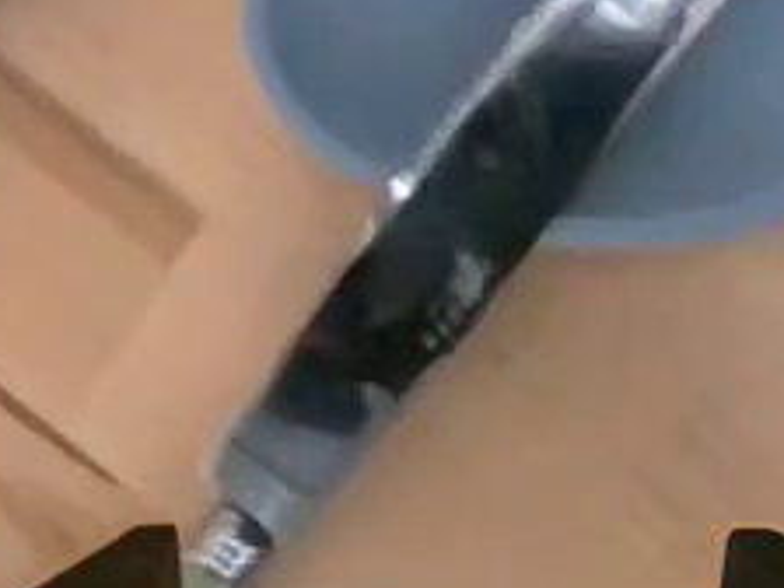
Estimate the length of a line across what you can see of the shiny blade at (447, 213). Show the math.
Actual size ~ 2.0 cm
Opposite edges: (395, 172), (516, 267)
Size in pixels = sqrt((516 - 395)**2 + (267 - 172)**2) = 154 px
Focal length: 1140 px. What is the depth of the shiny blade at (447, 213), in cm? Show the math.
Distance from the camera = focal length * actual size / size in pixels = 1140 * 2.0 / 154 = 14.8 cm
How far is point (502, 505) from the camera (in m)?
0.170
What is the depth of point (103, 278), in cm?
17.9
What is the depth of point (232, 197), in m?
0.173
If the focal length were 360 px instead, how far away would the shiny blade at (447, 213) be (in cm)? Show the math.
Distance from the camera = focal length * actual size / size in pixels = 360 * 2.0 / 154 = 4.7 cm
